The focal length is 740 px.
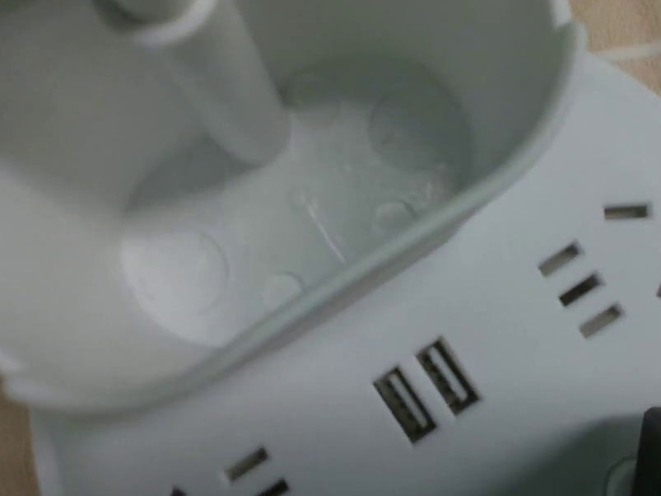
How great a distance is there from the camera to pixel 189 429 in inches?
4.30

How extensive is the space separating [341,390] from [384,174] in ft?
0.12

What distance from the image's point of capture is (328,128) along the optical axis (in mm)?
123

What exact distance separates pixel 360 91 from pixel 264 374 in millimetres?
48

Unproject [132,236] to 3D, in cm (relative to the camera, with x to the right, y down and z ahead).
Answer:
(-3.1, -0.2, 12.3)

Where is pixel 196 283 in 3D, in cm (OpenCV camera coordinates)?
(-2.1, 0.6, 12.2)

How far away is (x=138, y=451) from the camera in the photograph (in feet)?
0.36

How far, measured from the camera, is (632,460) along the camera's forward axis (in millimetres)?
105

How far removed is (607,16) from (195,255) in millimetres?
90

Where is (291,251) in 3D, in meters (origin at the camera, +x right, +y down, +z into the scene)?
(-0.006, 0.001, 0.123)

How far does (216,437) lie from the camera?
109mm

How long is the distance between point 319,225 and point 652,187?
0.05m

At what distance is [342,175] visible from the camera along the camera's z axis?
0.403ft

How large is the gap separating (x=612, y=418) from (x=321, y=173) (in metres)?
0.06

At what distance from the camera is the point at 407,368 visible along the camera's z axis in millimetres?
108

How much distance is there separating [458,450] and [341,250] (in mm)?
37

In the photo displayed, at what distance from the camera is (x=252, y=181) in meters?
0.12

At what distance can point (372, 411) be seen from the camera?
0.11 m
